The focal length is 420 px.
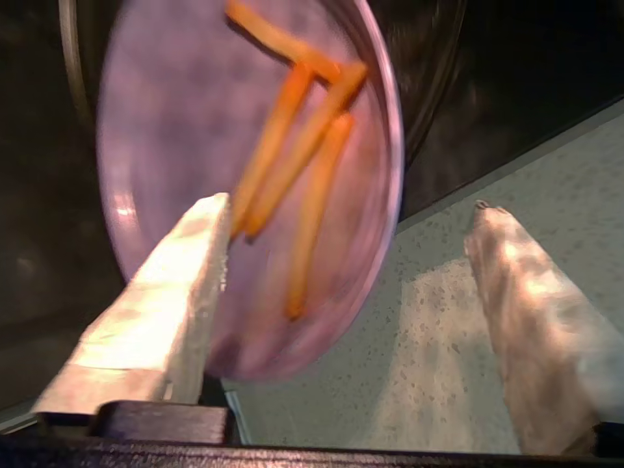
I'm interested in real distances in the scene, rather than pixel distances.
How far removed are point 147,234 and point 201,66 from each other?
0.085m

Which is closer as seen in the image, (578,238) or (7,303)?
(578,238)

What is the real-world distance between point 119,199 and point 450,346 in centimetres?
18.2

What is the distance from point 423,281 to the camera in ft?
0.724

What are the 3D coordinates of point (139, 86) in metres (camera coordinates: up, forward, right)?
(0.073, 0.208, -0.086)

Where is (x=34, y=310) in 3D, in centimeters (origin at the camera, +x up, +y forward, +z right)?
(-4.6, 24.8, -16.6)

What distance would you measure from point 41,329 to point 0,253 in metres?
0.052

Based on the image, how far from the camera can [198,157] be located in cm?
21.3

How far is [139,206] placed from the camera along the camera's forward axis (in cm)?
20.5

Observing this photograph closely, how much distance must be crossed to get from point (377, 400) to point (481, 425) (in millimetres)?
59

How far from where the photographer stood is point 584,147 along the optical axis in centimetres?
17.0

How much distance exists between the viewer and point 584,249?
174mm

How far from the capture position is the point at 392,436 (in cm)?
24.3

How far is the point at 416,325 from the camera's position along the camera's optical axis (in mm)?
226

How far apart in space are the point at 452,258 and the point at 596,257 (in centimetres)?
6.1

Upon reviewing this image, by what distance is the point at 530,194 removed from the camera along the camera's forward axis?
0.184 m

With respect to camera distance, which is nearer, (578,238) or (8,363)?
(578,238)

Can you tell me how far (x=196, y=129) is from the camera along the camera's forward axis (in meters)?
0.212

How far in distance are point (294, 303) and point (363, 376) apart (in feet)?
0.310

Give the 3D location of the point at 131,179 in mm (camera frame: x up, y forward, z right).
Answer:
(28, 210, -90)
